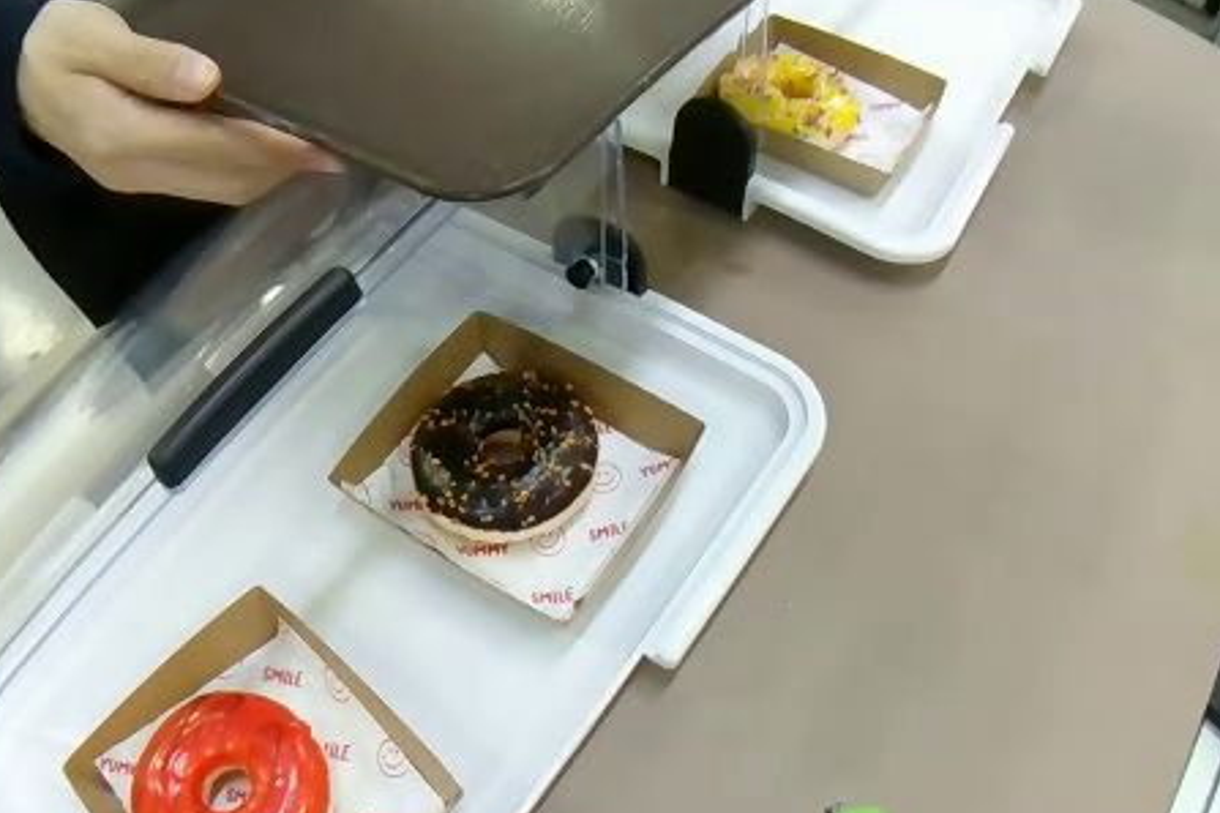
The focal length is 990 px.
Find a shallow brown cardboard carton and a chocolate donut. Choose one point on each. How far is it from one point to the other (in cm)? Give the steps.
Shallow brown cardboard carton: pixel (252, 617), depth ≈ 45.5 cm
Chocolate donut: pixel (503, 454), depth ≈ 48.4 cm
Difference in the image plane ≈ 14.2 cm
Depth difference = 48.4 - 45.5 = 2.9 cm
Distance = √(difference in the image plane² + depth difference²) = √(14.2² + 2.9²) = 14.5 cm
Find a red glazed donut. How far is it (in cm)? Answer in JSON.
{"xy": [216, 737], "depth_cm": 41.9}
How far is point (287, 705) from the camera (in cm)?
45.2
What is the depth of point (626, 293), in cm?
53.1
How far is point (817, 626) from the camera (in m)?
0.468
